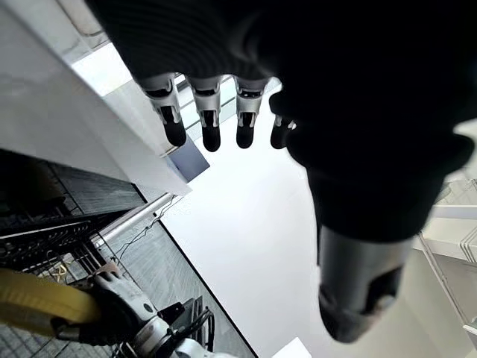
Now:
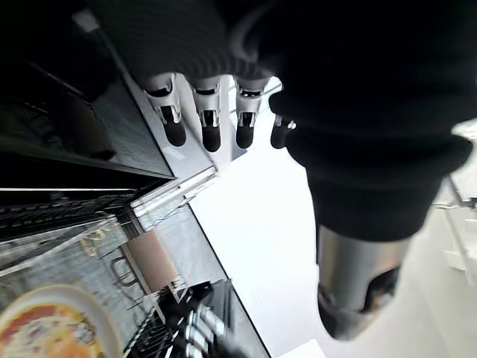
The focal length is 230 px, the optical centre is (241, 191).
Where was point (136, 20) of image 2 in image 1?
on the gripper
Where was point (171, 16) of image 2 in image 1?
on the gripper
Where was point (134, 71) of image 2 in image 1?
on the gripper
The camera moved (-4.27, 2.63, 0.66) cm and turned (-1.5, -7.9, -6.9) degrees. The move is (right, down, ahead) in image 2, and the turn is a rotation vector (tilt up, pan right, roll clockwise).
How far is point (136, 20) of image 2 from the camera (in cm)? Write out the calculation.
In image 1: it moves with the camera, so can't triangulate
Estimated depth ≈ 7.5 cm
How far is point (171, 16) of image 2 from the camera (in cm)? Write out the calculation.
In image 1: it moves with the camera, so can't triangulate
Estimated depth ≈ 7.0 cm
